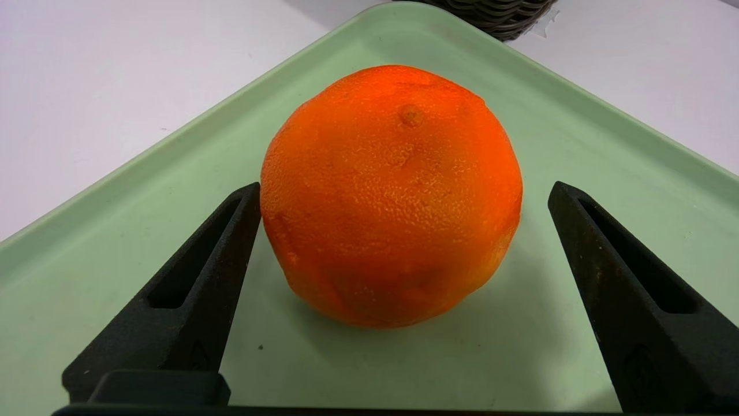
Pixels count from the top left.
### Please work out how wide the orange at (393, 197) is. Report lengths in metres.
roughly 0.063 m

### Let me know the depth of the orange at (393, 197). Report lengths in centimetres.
About 8.3 cm.

